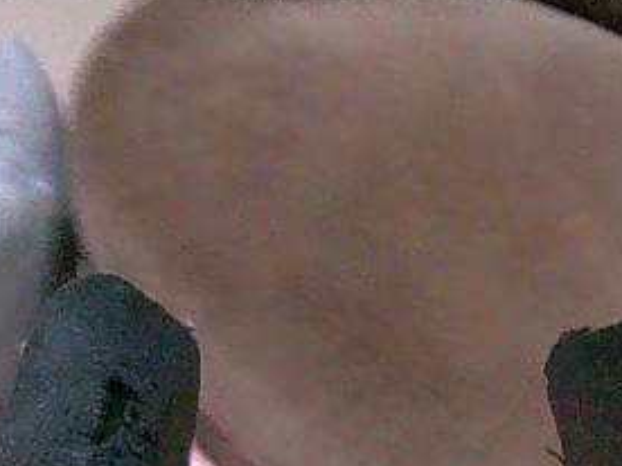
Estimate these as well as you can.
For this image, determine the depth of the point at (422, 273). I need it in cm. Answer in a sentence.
I'd say 57.8 cm.
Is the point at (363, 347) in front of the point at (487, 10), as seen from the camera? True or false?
true
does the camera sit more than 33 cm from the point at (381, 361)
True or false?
true
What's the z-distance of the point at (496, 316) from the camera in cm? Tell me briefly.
Maybe 56.0 cm.
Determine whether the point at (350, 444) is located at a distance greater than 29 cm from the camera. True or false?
true
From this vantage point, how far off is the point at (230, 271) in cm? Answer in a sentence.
That's 58.6 cm.
